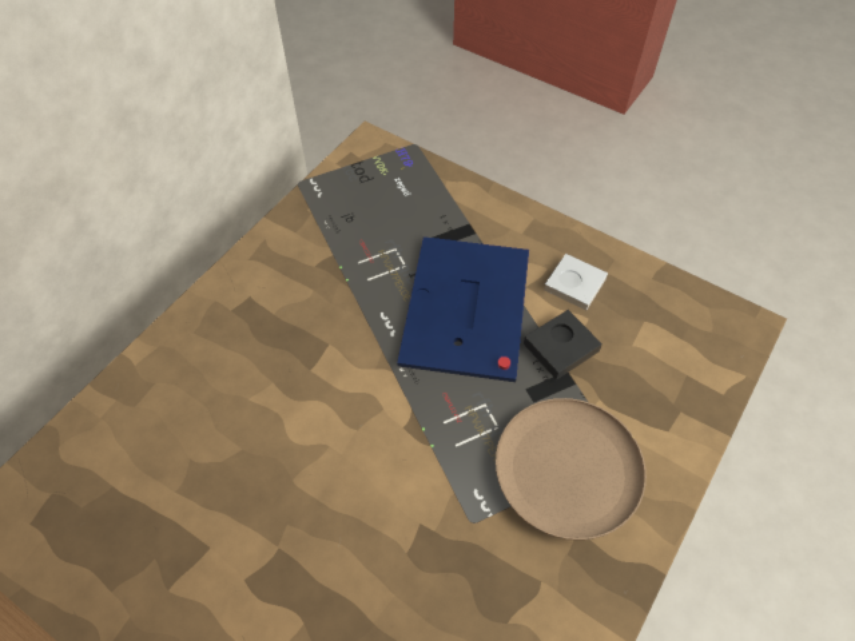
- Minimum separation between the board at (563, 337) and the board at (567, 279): 2.5 cm
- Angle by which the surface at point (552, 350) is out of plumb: 90°
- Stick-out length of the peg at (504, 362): 0.7 cm
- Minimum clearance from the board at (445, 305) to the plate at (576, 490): 4.4 cm
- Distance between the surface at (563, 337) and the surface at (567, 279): 9.7 cm
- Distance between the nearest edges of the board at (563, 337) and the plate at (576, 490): 3.5 cm
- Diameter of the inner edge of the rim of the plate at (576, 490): 17.0 cm
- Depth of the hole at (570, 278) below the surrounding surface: 0.4 cm
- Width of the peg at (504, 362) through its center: 1.5 cm
